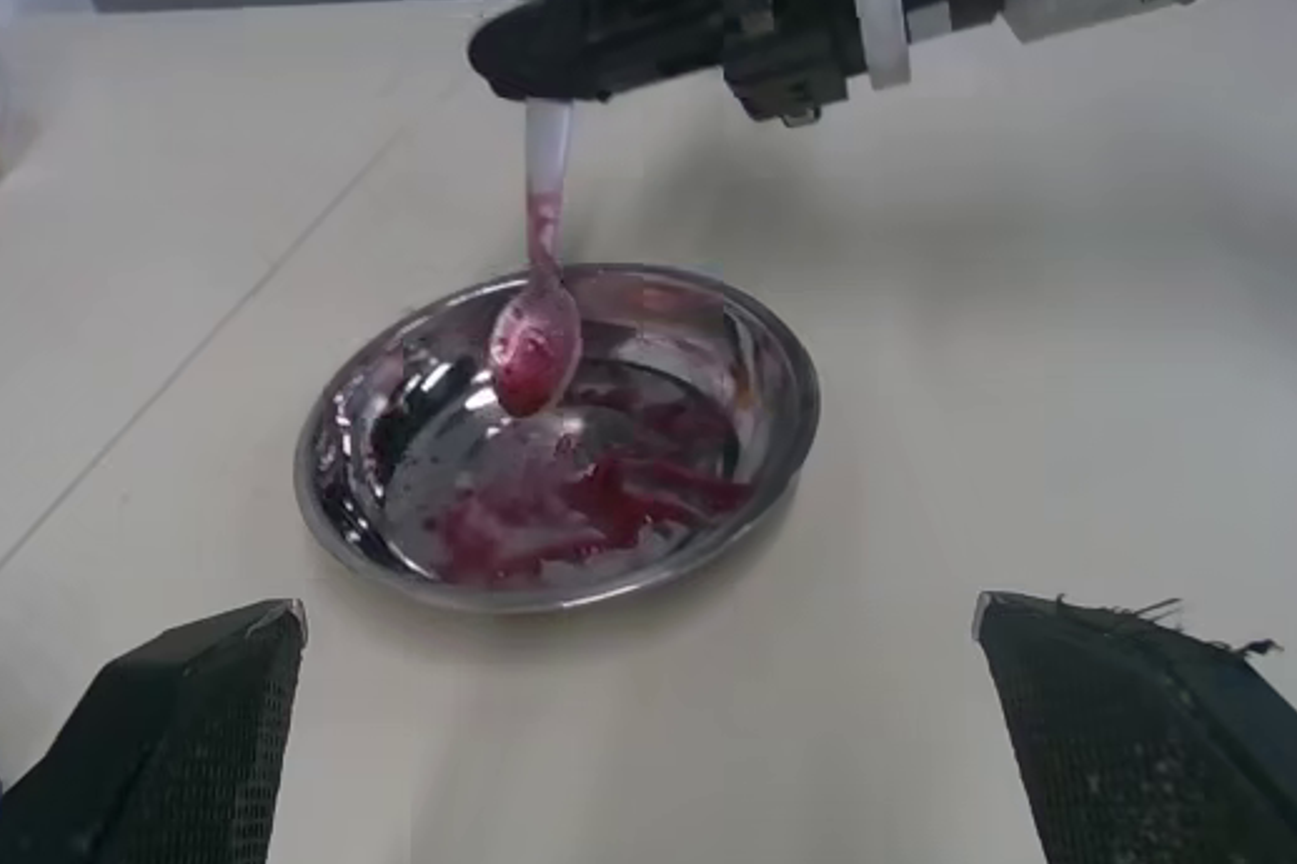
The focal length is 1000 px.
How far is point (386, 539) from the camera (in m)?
0.261
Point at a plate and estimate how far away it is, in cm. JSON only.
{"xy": [779, 449], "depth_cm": 24.5}
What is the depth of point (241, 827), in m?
0.083
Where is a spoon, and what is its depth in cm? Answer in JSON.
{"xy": [539, 341], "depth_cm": 28.2}
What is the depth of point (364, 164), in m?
0.449
